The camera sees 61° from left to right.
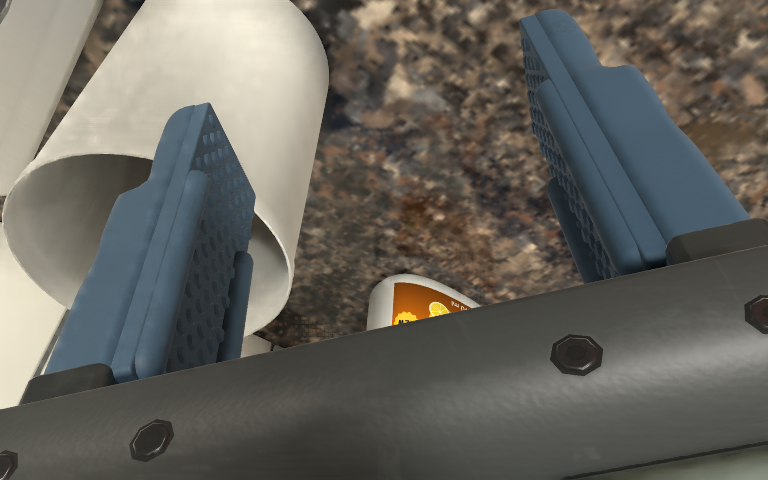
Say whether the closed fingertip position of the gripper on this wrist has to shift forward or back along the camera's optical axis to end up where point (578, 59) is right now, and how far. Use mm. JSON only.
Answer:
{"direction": "back", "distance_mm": 32}

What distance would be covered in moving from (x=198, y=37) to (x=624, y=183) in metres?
0.221

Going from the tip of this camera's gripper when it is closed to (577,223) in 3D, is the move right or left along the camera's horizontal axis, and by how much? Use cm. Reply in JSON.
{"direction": "right", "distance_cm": 3.7}

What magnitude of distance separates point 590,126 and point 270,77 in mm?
195

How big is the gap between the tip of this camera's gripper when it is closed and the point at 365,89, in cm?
21.1

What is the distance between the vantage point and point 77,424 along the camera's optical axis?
71mm

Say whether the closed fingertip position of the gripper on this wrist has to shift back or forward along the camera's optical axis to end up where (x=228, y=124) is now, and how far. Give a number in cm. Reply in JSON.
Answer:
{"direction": "forward", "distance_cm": 9.0}

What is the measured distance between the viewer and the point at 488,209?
0.413 meters

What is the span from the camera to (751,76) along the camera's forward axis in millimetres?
336

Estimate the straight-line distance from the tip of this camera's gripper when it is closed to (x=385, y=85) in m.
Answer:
0.209

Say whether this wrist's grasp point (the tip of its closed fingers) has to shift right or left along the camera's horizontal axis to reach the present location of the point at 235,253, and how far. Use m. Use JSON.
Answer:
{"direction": "left", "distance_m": 0.030}

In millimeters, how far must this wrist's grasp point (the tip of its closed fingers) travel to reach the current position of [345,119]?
223

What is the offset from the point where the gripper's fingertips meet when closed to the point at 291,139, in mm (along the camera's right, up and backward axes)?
(-36, 12, -119)

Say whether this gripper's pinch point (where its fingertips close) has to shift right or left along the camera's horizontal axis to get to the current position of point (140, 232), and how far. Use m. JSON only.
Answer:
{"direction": "left", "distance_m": 0.040}

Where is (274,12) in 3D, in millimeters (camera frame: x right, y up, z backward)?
(-51, 106, -304)

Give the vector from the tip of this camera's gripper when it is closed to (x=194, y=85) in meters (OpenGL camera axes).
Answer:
(-0.069, 0.029, -0.095)

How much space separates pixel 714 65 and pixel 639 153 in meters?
0.283

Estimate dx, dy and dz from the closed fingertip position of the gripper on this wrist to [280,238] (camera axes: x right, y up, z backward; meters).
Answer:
(-0.036, -0.028, -0.087)

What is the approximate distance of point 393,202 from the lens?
16.27 inches

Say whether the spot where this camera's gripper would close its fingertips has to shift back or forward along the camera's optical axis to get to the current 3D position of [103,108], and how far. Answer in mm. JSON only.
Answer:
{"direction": "forward", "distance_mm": 83}
